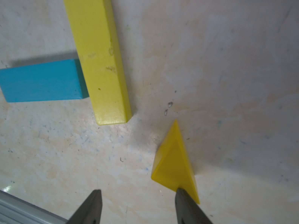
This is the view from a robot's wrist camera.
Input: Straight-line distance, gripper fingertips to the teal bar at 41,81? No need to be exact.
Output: About 0.12 metres from the teal bar at 41,81.
